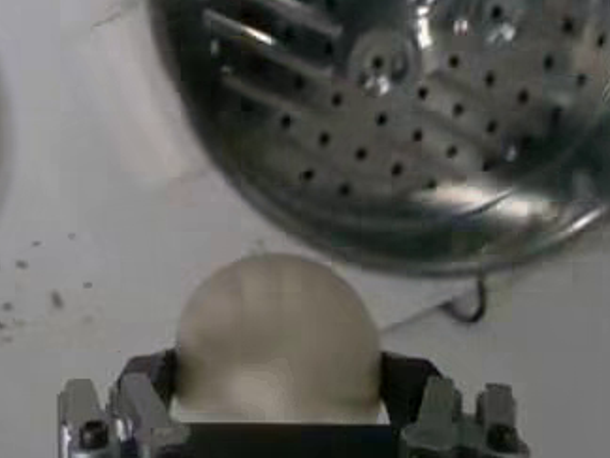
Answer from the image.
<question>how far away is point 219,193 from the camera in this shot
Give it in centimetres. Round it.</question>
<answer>50 centimetres</answer>
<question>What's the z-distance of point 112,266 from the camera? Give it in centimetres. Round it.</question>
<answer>51 centimetres</answer>
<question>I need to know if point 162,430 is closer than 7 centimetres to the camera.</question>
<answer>nope</answer>
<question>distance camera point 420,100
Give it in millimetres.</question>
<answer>358 millimetres</answer>
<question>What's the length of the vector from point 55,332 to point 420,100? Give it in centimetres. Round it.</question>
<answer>36 centimetres</answer>
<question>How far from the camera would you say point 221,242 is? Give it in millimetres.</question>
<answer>519 millimetres</answer>
